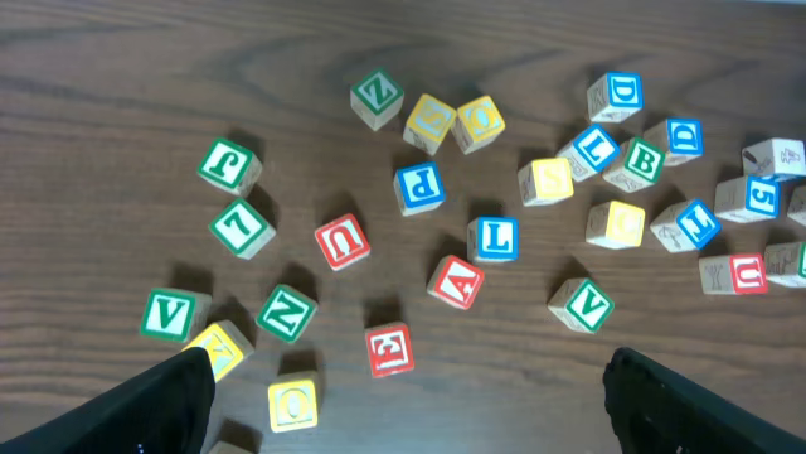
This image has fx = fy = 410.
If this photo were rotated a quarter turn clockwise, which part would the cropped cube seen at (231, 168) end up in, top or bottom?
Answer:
top
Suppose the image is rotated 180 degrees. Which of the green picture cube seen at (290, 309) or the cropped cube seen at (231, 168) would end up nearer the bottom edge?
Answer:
the cropped cube
